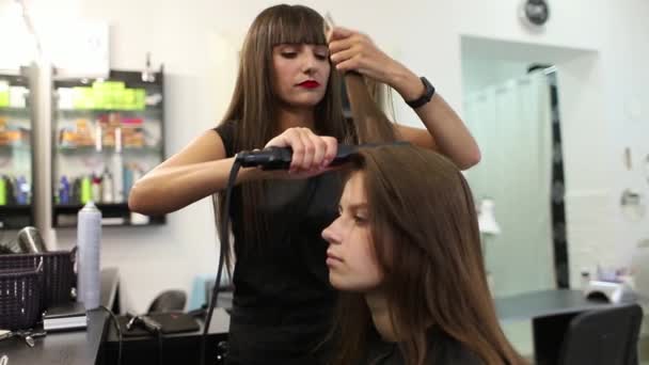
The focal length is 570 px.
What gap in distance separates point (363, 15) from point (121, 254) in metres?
1.72

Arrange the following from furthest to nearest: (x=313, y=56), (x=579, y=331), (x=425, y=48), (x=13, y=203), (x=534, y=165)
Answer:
(x=534, y=165) → (x=425, y=48) → (x=13, y=203) → (x=579, y=331) → (x=313, y=56)

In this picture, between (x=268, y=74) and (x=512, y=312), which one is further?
(x=512, y=312)

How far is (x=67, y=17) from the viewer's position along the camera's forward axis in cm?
259

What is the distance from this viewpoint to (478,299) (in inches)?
31.1

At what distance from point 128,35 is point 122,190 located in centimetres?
72

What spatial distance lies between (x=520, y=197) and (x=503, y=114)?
0.62 m

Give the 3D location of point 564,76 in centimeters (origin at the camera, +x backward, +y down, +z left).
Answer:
(-379, -70, -159)

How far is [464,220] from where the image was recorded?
0.80 metres

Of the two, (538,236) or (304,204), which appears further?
(538,236)

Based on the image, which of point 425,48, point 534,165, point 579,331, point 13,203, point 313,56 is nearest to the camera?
point 313,56

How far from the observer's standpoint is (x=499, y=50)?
3551 mm

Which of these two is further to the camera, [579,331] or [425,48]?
[425,48]

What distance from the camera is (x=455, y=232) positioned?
79cm

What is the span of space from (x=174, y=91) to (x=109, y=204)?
24.2 inches

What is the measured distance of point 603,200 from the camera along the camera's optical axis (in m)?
3.57

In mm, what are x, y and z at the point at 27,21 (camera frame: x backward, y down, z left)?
(-2469, -695, 1286)

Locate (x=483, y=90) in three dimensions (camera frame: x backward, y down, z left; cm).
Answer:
(-461, -75, -128)

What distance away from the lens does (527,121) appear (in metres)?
3.95

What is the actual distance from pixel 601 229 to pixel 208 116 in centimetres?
249

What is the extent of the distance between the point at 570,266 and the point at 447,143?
3105mm

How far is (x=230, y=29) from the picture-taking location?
2789mm

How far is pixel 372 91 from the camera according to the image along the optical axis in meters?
0.95
